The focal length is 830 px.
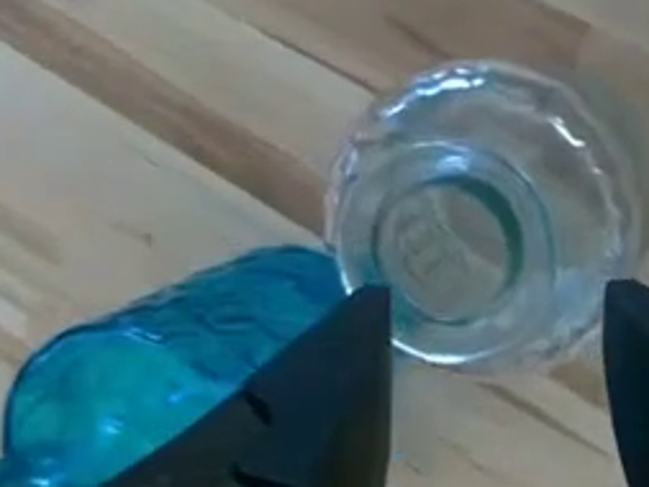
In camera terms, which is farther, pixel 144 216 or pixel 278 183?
pixel 144 216

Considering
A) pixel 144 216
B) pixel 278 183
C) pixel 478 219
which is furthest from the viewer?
pixel 144 216

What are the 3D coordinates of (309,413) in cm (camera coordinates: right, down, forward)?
(-0.1, 1.4, 7.1)

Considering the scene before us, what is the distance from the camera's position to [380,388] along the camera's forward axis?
88 mm

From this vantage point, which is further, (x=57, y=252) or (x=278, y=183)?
(x=57, y=252)

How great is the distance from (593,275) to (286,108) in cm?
12.9

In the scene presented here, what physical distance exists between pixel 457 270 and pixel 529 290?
12mm

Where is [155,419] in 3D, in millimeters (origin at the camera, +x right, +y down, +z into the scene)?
(-32, 33, 168)

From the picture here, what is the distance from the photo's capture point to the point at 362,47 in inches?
8.98

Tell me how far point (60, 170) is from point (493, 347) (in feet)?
0.612

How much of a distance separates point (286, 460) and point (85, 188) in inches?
8.85

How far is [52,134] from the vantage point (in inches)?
10.84

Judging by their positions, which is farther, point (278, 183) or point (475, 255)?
point (278, 183)

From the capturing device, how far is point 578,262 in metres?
0.130

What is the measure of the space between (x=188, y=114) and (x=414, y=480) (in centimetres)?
12.8

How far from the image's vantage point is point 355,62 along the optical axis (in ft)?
0.754

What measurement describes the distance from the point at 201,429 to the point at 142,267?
0.208m

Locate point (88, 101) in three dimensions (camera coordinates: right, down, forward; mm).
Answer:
(-73, -45, 268)

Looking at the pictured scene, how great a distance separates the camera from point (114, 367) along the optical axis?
0.565 ft

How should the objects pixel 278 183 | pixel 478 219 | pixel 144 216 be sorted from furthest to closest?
1. pixel 144 216
2. pixel 278 183
3. pixel 478 219

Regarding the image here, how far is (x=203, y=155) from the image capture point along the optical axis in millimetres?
255

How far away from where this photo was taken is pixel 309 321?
0.687 ft

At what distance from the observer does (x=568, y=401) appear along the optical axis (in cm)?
22.5
